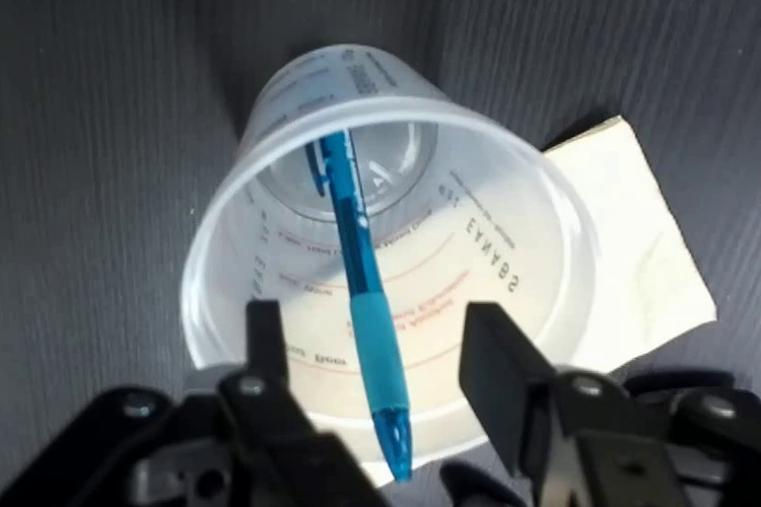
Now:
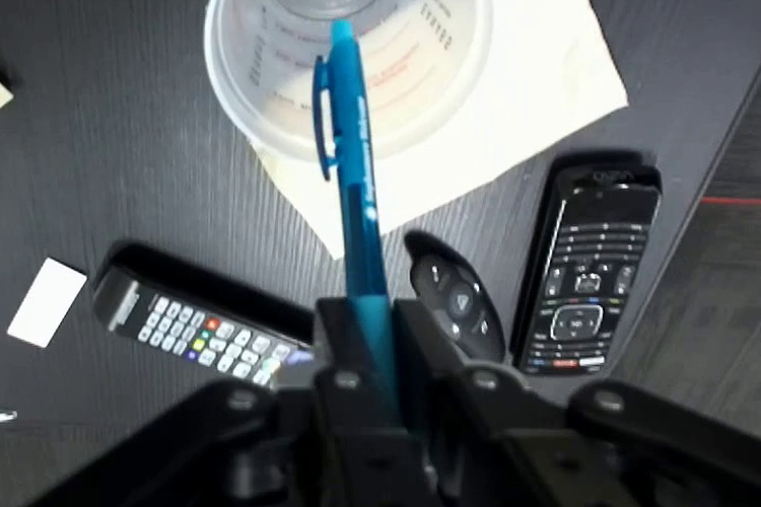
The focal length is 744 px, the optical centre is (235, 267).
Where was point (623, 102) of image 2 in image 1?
[710, 317]
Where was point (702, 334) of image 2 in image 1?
hidden
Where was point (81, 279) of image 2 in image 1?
out of view
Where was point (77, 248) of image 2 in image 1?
hidden
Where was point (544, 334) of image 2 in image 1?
out of view
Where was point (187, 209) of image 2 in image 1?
hidden
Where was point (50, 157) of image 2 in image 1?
[1, 379]
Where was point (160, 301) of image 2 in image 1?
out of view
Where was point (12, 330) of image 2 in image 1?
out of view
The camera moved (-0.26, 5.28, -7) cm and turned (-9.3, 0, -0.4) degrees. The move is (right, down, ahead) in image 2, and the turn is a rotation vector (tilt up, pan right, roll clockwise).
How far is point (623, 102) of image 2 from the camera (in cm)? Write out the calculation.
Same point in image 1: (710, 317)
Lens distortion: small
Corrected for the turn = (710, 317) rotated by (9.3, 0, 0.4) degrees = (711, 199)
Parallax in y = 199 − 102 = 97 px
Pixels from centre = 199 − 267 = -68 px
Depth = (focal length × move down − pixels from centre × move ahead) ÷ parallax = (744 × 5.28 − (-68) × (-7)) ÷ 97 = (3928.32 − 476) ÷ 97 = 3452.32 ÷ 97 = 35.6 cm
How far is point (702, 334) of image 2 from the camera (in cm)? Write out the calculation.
Same point in image 1: hidden, so can't triangulate
Depth ≈ 159.5 cm
